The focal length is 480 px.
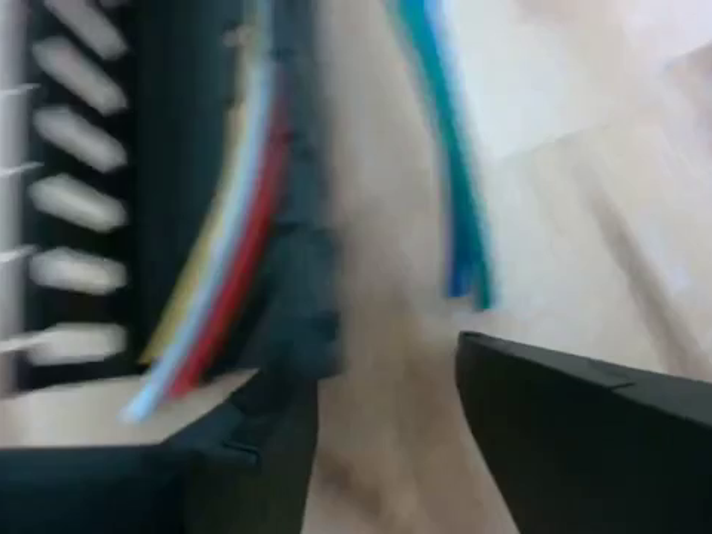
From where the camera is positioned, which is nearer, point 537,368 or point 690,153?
point 537,368

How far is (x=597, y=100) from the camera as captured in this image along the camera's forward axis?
0.12 meters

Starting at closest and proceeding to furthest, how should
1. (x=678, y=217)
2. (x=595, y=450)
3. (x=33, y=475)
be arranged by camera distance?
(x=33, y=475)
(x=595, y=450)
(x=678, y=217)

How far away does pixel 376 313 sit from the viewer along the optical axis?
0.377ft

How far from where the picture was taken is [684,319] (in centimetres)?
11.1

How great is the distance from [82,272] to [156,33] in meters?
0.07

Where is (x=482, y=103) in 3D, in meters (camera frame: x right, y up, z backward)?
(0.032, 0.041, -0.121)

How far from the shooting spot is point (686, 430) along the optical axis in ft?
0.17

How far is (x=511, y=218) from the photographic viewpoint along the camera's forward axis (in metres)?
0.12

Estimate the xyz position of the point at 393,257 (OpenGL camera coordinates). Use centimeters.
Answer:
(0.9, 0.2, -11.7)

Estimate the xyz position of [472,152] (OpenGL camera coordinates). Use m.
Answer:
(0.029, 0.028, -0.119)

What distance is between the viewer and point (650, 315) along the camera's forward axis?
0.365ft

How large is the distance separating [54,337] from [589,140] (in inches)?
5.60

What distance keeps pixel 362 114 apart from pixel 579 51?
0.186 ft

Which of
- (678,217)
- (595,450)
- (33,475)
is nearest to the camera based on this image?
(33,475)

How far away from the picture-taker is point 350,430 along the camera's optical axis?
0.364 feet

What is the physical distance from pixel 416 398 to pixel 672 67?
10.3 cm

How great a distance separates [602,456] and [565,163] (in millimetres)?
76

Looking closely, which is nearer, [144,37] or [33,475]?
[33,475]

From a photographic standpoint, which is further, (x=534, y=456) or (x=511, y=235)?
(x=511, y=235)

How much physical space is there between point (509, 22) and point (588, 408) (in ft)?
0.33

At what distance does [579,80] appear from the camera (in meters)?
0.12

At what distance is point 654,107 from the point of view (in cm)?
11.9
